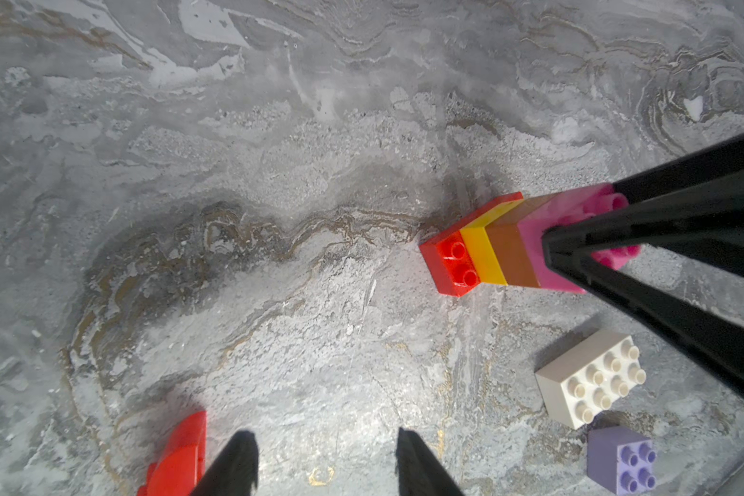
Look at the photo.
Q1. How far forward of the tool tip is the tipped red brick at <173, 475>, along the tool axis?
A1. ~0.8 inches

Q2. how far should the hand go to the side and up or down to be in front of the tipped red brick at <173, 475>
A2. 2.5 inches to the left, then 1.7 inches down

